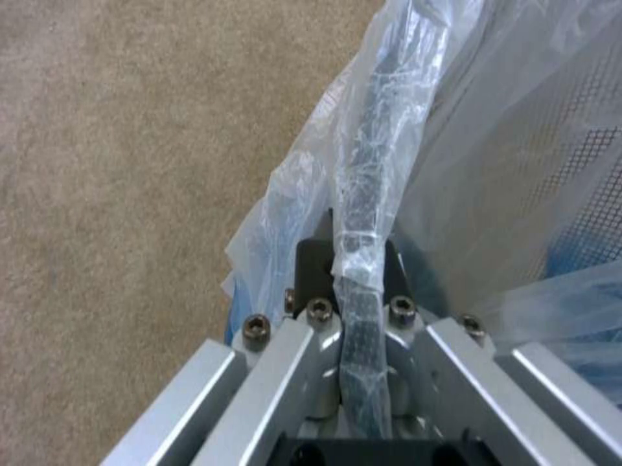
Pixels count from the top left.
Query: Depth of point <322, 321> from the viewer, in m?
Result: I'd estimate 0.097 metres.
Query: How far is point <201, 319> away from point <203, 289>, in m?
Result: Estimated: 0.025 metres.
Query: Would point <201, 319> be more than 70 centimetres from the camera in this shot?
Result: no
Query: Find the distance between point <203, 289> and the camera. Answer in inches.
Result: The camera is 14.0 inches from point <203, 289>.
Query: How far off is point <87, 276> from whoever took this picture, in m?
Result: Close to 0.339 metres.
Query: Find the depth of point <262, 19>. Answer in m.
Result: It's 0.462 metres away.
